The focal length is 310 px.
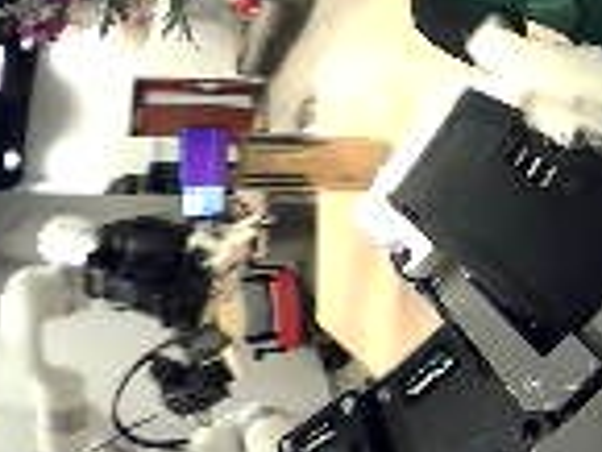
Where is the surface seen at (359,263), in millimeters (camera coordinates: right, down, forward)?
(131, 85, 710)

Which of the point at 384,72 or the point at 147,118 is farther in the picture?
the point at 147,118

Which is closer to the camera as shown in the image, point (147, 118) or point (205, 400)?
point (205, 400)

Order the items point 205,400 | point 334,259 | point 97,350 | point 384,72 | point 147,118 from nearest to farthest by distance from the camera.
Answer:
point 205,400, point 384,72, point 334,259, point 97,350, point 147,118

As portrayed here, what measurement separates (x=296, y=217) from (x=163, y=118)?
2453 millimetres

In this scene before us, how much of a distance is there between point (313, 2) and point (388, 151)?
2.650 meters

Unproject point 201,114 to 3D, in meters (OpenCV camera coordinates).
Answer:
(-1.353, -1.529, 3.974)

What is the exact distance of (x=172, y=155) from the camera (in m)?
3.795

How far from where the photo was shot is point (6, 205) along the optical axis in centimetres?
194.5

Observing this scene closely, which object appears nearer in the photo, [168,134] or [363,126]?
[363,126]

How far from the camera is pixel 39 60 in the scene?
2.998 m

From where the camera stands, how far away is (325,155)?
52.6 cm

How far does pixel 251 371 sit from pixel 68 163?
334.6 cm

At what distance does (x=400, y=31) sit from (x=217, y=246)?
506 mm

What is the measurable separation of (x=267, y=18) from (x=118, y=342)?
3.140m

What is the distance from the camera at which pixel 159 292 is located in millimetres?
284

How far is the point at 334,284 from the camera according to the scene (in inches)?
32.67

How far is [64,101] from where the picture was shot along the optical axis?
3.185 m

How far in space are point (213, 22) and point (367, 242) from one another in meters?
4.555

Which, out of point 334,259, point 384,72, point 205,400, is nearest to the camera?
point 205,400

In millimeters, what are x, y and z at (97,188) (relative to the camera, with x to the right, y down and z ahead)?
(-2568, -426, 3455)

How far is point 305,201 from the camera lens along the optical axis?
2858 mm

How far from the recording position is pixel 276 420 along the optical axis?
0.510 metres
